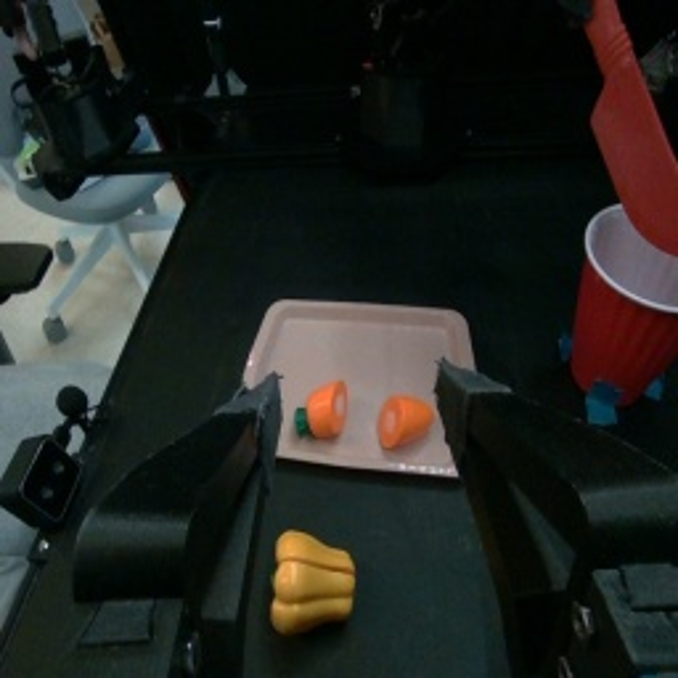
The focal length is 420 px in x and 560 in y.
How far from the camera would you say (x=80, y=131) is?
0.656 metres

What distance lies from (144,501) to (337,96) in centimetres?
77.8

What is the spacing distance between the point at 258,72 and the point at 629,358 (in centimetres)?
73.8

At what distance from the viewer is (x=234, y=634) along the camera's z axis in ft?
0.322

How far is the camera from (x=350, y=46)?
2.419 ft

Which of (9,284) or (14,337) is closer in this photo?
(9,284)

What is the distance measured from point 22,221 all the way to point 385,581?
239.9 cm

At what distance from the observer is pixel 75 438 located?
1.280 feet

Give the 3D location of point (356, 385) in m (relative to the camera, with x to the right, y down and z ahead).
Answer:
(0.014, 0.034, 0.395)

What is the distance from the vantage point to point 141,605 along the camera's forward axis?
7.0 centimetres

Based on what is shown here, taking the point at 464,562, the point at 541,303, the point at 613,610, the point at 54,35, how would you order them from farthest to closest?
the point at 54,35 → the point at 541,303 → the point at 464,562 → the point at 613,610

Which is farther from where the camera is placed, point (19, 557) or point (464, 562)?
point (19, 557)

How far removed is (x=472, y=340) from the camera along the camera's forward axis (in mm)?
420

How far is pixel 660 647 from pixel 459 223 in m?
0.508

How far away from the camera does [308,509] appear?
32.8 cm

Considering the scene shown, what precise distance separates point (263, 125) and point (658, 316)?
25.62 inches

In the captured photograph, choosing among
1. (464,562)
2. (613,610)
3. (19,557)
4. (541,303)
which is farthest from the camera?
(541,303)

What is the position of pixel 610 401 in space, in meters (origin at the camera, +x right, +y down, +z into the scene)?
(0.222, 0.040, 0.339)

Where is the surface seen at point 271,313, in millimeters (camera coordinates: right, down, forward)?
(-75, -19, 451)

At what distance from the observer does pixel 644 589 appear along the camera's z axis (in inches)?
2.71

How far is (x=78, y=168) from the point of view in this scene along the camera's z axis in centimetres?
67.4

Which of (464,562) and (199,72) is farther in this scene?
(199,72)

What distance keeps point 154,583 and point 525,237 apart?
0.530m
